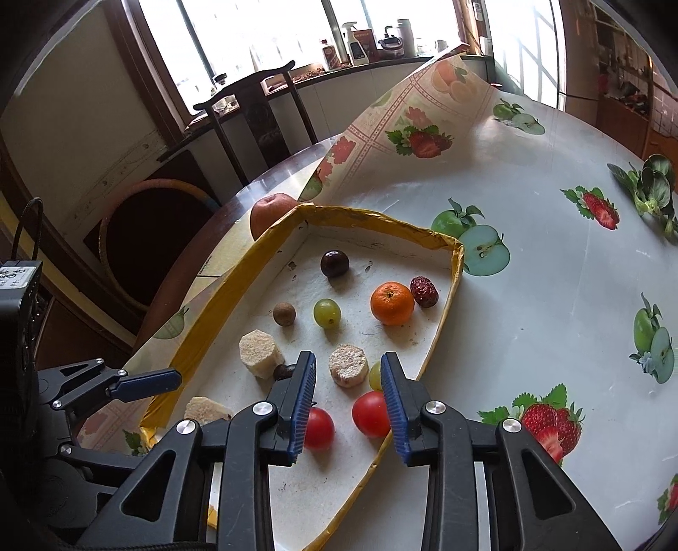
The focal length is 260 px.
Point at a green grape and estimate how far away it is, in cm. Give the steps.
Location: (326, 310)
Endpoints: (327, 299), (327, 328)
Span in pixels = 328 - 299 = 29 px
Physical span ~ 2.5 cm
Distance = focal length * physical span / span in pixels = 260 * 2.5 / 29 = 22.4 cm
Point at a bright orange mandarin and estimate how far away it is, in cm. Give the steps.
Location: (392, 303)
Endpoints: (370, 303), (414, 303)
Span in pixels = 414 - 370 = 44 px
Physical span ~ 3.5 cm
Distance = focal length * physical span / span in pixels = 260 * 3.5 / 44 = 20.7 cm
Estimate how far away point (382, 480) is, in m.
0.15
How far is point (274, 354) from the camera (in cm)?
20.0
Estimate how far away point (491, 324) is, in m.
0.20
